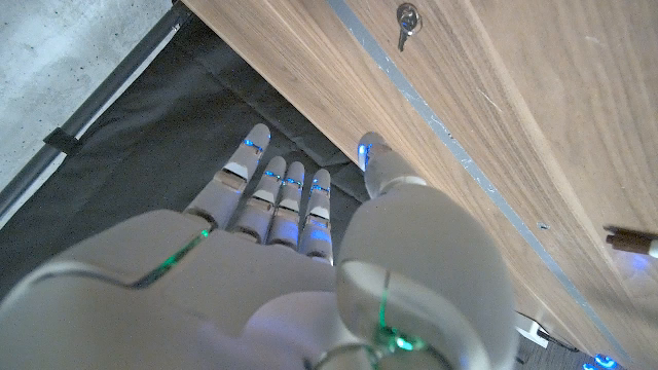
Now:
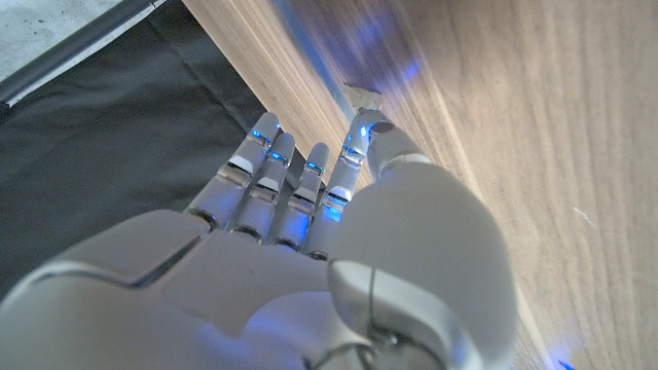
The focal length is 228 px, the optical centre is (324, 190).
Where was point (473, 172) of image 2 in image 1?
[497, 51]
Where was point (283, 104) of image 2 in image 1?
[306, 81]
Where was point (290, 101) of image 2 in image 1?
[313, 72]
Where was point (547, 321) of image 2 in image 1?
[585, 181]
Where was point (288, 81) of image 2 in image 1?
[312, 51]
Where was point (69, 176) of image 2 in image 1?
[134, 190]
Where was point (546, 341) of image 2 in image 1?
[588, 209]
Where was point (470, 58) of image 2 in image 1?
out of view
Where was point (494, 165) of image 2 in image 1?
[515, 34]
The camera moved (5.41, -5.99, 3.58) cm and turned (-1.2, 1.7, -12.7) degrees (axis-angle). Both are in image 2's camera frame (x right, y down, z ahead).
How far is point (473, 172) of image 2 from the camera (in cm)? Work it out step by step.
Match in image 1: (497, 51)
Lens distortion: small, but non-square pixels can throw off triangulation
Depth ≈ 13.8 cm
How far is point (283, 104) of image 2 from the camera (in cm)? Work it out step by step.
Match in image 1: (306, 81)
Lens distortion: small, but non-square pixels can throw off triangulation
Depth ≈ 31.7 cm
